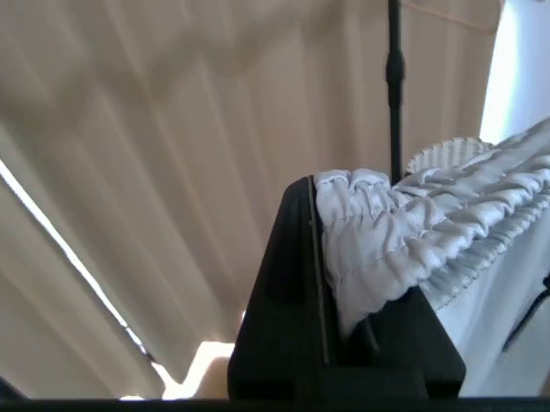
If I'm looking through this camera, how far away is the point at (31,72)? (in inches) Just the number.
Answer:
26.2
depth of the point at (144,335)
(in inches) Just the number.
Answer:
40.2
Straight-line distance, the point at (31,72) to the point at (196,374)? (in inches) Just the number.
Answer:
36.9
Which has more distance from the camera: the point at (180,161) or the point at (166,370)?
Answer:
point at (166,370)
I want to know how far the point at (87,95) is from the camera. (in inches) Just the number.
Answer:
27.5
